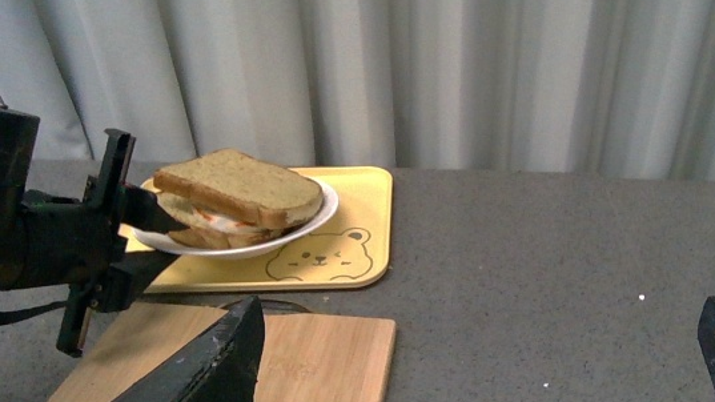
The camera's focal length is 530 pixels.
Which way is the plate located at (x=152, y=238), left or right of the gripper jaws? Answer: Left.
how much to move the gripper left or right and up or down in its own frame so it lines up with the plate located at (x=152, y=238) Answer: 25.1 cm to the left, then 20.0 cm down.
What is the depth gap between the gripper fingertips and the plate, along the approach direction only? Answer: 30.6 cm.
